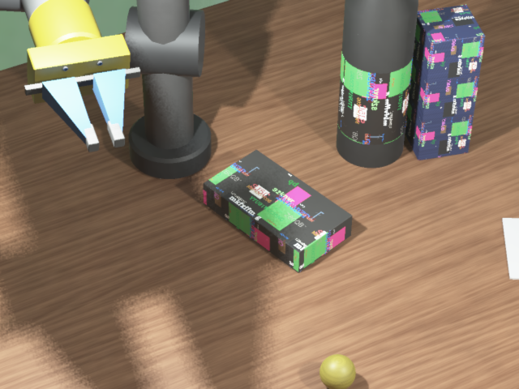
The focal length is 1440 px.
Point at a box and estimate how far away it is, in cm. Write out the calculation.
Pixel: (443, 82)
Edge pixels: (437, 157), (453, 7)
Size in pixels = √((453 - 437)² + (157 - 7)²) = 151 px
True size ≈ 20.2 cm
Depth = focal length × true size / size in pixels = 1440 × 20.2 / 151 = 192.6 cm
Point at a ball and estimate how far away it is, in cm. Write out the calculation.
Pixel: (337, 372)
Edge pixels: (319, 371), (355, 371)
Size in pixels = 355 - 319 = 36 px
True size ≈ 3.9 cm
Depth = focal length × true size / size in pixels = 1440 × 3.9 / 36 = 156.0 cm
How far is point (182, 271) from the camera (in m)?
1.71
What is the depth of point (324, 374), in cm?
156.4
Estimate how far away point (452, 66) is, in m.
1.76
